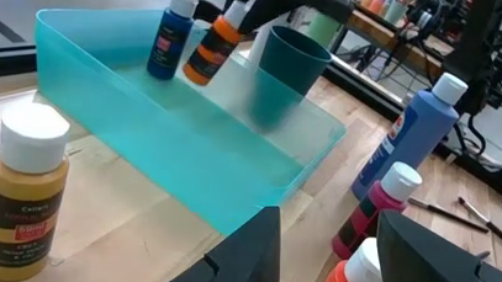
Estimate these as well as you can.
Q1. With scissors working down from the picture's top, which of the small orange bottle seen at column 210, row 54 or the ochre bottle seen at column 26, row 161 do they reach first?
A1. the small orange bottle

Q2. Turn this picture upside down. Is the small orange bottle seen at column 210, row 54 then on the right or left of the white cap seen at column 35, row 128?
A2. left

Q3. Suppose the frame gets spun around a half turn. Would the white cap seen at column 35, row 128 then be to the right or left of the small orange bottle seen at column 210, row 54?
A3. right

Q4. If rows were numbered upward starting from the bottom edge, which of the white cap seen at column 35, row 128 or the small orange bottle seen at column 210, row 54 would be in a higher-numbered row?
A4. the small orange bottle

